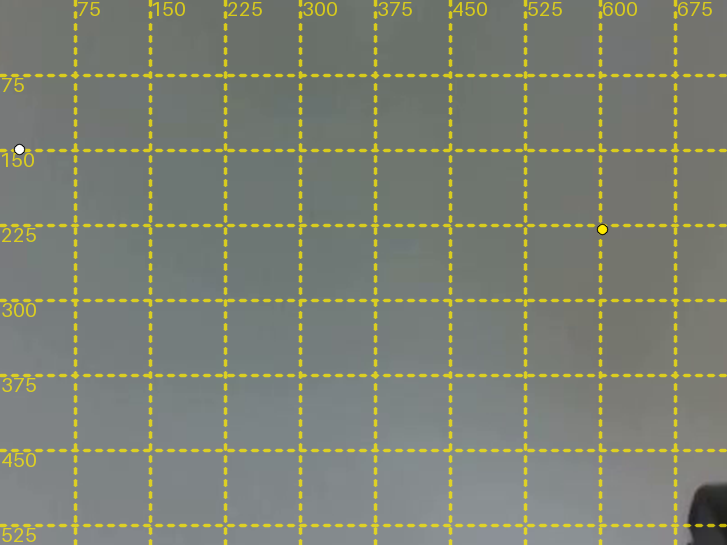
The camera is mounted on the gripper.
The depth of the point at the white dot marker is 22.0 cm.
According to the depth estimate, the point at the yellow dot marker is 22.7 cm from the camera.
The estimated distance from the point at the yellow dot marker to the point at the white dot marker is 11.8 cm.
